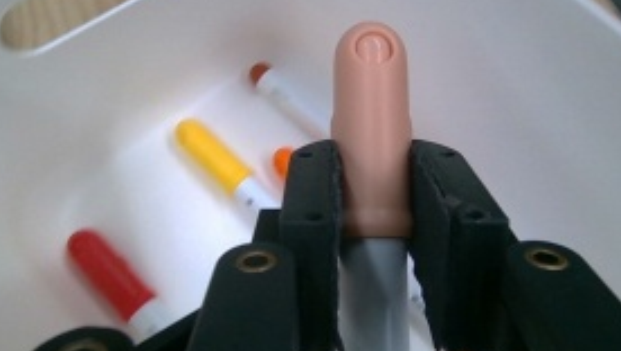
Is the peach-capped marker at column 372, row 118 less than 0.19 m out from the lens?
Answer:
yes
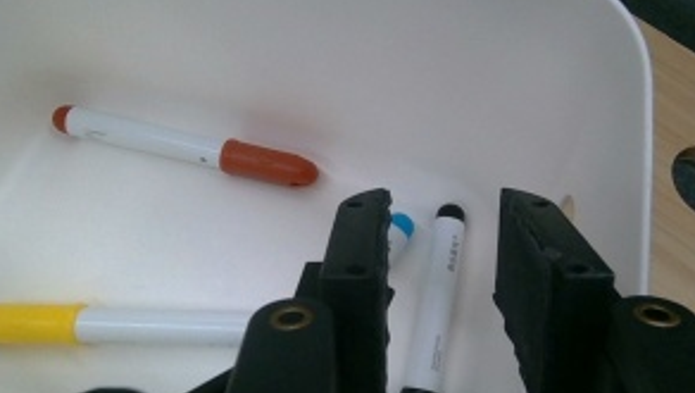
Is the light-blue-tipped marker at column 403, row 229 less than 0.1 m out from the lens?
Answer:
no
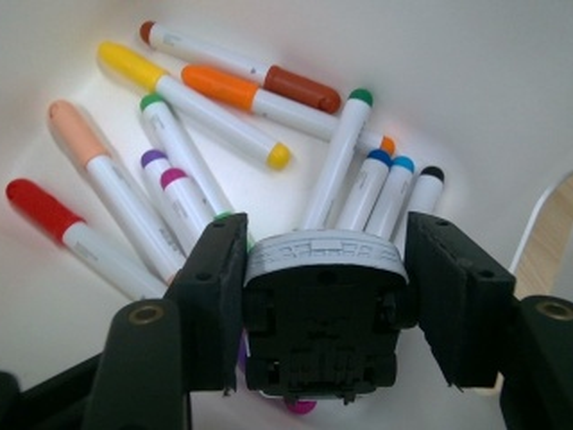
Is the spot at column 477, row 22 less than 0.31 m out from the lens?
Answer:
yes
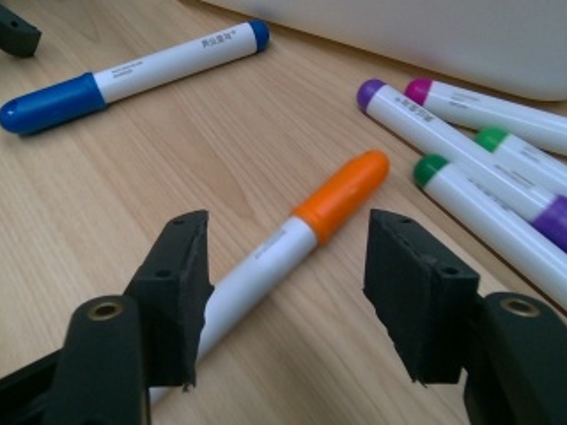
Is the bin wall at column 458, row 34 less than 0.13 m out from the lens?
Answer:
no
